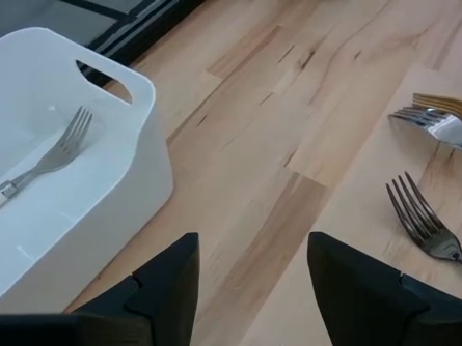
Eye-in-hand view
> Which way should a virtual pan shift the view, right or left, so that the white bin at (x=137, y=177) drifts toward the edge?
right
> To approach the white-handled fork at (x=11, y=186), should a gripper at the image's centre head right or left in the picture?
left
